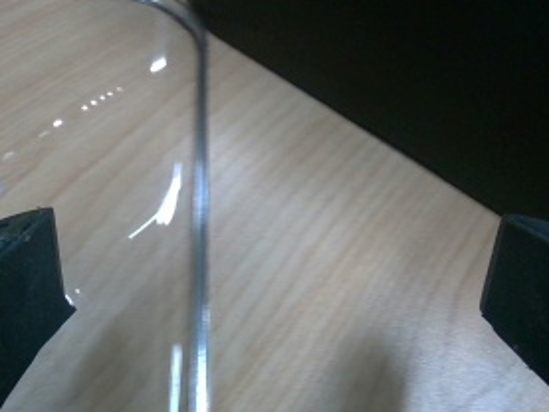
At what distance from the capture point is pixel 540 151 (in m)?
0.122

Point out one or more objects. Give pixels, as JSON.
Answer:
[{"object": "clear square plastic lid", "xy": [197, 173]}]

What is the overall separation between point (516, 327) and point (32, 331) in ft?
0.282

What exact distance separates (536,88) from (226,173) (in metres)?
0.085

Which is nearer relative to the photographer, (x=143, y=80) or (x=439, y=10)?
(x=439, y=10)

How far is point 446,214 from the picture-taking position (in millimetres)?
142

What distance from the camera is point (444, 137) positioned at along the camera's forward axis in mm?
137

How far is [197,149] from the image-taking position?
5.54 inches

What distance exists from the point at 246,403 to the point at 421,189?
0.285ft

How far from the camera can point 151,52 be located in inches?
6.40

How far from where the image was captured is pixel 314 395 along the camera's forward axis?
0.106 metres

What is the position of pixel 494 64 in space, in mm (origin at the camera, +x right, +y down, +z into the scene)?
(55, -36, 115)

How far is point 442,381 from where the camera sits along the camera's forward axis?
0.372ft

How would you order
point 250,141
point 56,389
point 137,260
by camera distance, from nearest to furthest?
point 56,389
point 137,260
point 250,141

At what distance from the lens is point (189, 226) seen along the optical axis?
0.411 ft

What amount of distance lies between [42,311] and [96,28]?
13.2 centimetres

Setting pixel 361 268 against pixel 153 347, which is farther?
pixel 361 268

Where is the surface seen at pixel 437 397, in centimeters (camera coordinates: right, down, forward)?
(4.0, 4.8, 11.1)
